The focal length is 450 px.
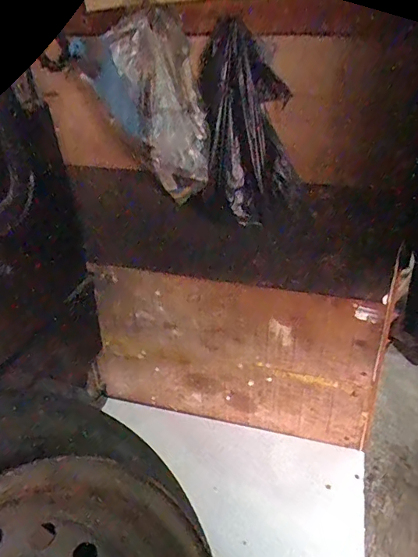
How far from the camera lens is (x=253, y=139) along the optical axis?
59.6cm

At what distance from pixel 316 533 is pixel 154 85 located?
767 mm

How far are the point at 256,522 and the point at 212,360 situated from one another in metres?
0.297

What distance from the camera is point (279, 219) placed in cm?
65.4

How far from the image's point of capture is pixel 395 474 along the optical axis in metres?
1.518

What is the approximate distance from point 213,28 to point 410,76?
33.1 cm

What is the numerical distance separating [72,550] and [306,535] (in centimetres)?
44.6

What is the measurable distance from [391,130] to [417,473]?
4.844 feet

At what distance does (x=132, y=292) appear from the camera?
0.841m

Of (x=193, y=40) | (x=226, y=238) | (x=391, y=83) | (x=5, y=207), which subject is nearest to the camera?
(x=391, y=83)

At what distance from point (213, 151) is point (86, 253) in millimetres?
339

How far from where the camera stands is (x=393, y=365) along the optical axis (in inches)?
69.80

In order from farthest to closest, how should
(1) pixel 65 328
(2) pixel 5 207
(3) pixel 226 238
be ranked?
(1) pixel 65 328 → (2) pixel 5 207 → (3) pixel 226 238

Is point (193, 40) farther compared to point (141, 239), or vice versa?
point (141, 239)

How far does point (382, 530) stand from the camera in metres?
1.362

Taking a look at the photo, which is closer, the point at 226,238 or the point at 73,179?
the point at 226,238

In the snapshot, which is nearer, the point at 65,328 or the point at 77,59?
the point at 77,59

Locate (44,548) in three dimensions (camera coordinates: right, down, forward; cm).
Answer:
(-18.5, 30.2, 50.0)

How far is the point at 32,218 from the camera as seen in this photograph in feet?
2.713

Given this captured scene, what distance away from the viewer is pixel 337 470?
0.834m

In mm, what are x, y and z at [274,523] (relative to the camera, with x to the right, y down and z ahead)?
(117, 436, 797)

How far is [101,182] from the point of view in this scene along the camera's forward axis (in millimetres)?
740

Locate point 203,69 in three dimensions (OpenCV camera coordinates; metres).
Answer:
(-0.008, -0.271, 0.587)
